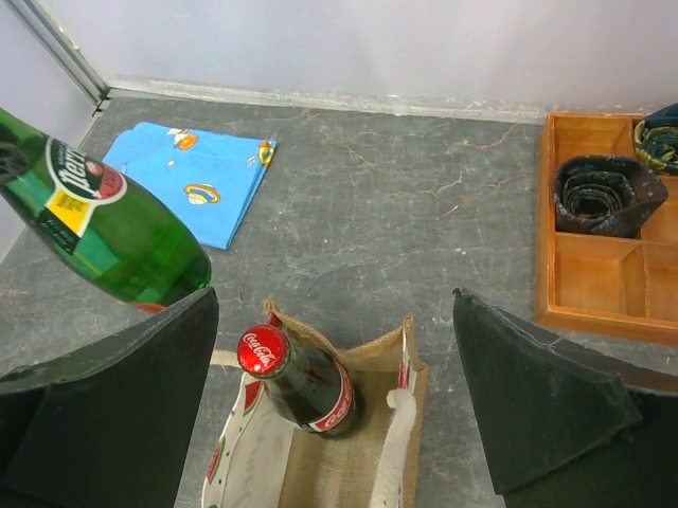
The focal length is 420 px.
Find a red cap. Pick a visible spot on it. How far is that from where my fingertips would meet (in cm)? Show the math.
Where the fingertips would meet: pixel (333, 302), depth ≈ 14.9 cm
Red cap: pixel (262, 346), depth ≈ 21.5 cm
Forward = object depth − fingertip depth = 21.5 − 14.9 = 6.6 cm
Right of the fingertips ≈ -3.8 cm
Down from the fingertips ≈ 3.1 cm
Total distance = √(forward² + right² + down²) = √(6.6² + (-3.8)² + 3.1²) = 8.2 cm
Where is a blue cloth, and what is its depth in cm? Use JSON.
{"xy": [206, 175], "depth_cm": 59.6}
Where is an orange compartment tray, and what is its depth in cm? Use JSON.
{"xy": [601, 285], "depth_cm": 43.9}
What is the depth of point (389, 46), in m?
0.522
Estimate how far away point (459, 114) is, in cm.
57.6
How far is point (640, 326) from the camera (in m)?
0.376
